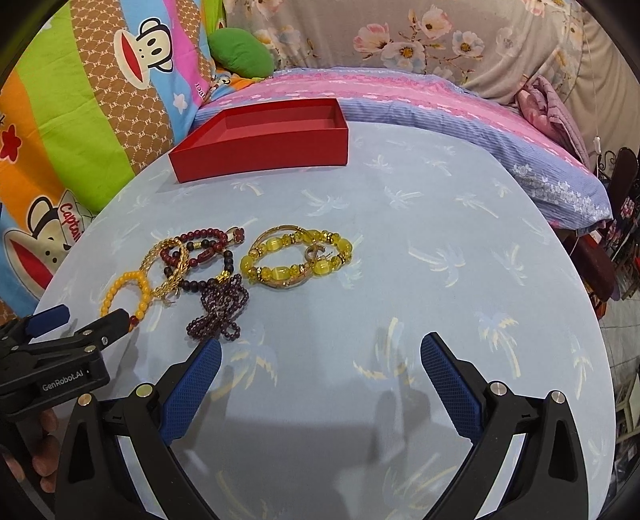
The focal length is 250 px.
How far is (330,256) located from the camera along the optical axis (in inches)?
7.62

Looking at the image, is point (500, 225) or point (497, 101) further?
point (497, 101)

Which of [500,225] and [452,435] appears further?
[500,225]

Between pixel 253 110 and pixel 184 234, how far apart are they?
0.360 metres

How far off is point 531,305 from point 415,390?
13.1cm

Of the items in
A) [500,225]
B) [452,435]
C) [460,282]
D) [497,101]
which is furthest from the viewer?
[497,101]

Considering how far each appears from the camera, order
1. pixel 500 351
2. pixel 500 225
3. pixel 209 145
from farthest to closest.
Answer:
pixel 209 145, pixel 500 225, pixel 500 351

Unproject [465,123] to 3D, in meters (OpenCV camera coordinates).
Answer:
(0.323, -0.327, 0.413)

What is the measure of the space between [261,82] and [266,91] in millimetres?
306

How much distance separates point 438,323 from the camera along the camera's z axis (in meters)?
0.151

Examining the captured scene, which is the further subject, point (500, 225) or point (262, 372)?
point (500, 225)

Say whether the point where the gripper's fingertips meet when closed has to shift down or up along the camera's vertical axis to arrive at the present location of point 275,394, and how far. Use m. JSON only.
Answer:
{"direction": "down", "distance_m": 0.035}

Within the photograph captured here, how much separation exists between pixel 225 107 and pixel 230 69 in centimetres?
46.4

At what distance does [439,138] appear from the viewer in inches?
15.21

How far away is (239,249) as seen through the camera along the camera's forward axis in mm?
204

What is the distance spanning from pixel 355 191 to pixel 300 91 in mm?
509

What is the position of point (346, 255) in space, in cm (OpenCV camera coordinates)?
(1.9, -1.0, 18.8)

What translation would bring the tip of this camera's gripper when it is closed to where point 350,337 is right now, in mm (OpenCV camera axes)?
(17, 6, 21)

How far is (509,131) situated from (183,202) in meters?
0.739

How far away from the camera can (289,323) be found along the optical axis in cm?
15.8

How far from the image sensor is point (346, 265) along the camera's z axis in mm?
189

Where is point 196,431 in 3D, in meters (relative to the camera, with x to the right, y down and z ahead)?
(-0.074, 0.095, 0.110)

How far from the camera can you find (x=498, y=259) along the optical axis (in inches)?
7.29

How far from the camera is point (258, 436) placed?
0.363ft

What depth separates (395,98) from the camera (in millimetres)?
496

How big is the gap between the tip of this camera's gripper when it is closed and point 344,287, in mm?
54

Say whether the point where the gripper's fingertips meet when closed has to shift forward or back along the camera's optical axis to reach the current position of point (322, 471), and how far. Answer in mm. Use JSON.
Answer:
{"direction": "back", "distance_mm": 32}
